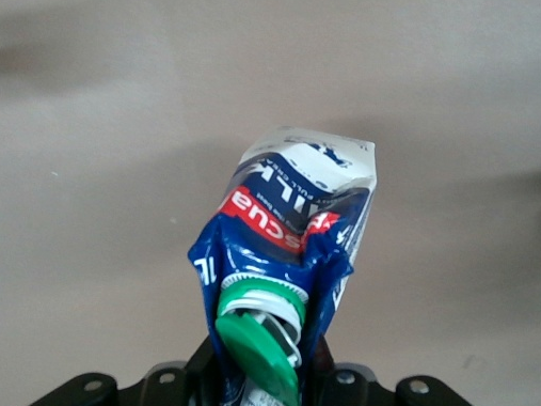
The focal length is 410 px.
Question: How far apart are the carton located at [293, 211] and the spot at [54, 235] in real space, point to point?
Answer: 39.8 cm

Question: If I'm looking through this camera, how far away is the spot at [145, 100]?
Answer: 41.6 cm

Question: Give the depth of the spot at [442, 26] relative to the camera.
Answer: 38.6 cm

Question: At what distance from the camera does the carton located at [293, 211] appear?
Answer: 14.3 cm

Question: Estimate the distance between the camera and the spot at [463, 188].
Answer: 42.7 cm

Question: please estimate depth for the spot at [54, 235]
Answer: 45.8 cm

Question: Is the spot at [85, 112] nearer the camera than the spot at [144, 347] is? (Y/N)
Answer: Y

